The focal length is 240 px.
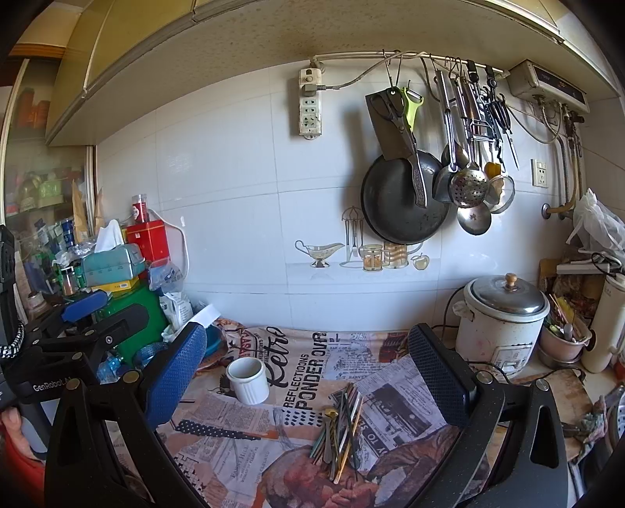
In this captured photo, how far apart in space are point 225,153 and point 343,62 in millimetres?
430

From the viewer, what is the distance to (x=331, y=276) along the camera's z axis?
677 mm

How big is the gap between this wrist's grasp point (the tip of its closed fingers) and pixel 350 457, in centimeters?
41.2

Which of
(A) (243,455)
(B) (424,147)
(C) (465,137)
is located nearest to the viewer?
(A) (243,455)

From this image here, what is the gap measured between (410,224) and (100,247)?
91.0 centimetres

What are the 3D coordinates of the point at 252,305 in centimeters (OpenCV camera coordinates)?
(-17.1, 15.1, 75.3)

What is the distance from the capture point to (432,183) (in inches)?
19.12

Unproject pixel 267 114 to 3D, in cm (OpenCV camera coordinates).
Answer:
(-10.4, -40.0, 58.0)

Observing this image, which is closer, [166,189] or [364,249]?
[364,249]

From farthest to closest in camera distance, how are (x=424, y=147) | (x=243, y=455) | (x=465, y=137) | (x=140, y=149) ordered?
1. (x=140, y=149)
2. (x=424, y=147)
3. (x=465, y=137)
4. (x=243, y=455)

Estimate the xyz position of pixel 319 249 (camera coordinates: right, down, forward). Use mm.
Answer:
(38, -25, 662)

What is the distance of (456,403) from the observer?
6.1 cm

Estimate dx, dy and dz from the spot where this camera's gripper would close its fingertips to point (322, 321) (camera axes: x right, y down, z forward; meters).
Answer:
(0.050, 0.158, 0.592)

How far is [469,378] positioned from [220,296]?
2.586 feet

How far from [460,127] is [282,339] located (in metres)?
0.790

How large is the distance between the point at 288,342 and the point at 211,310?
10.27 inches

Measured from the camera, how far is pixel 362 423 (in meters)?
0.418

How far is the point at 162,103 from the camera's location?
59.9cm

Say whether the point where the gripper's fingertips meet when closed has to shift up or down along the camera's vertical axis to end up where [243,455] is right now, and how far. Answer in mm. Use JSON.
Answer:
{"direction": "down", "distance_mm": 357}

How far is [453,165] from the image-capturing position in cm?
45.2

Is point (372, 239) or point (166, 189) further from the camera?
point (166, 189)

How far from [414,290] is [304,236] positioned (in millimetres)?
351

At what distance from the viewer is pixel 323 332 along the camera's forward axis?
69.2 centimetres

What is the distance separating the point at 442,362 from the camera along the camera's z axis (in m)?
0.078

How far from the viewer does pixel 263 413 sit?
18.55 inches

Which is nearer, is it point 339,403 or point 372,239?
point 339,403

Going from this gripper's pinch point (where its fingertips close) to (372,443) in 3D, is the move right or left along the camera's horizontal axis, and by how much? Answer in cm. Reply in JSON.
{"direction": "right", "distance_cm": 13.2}
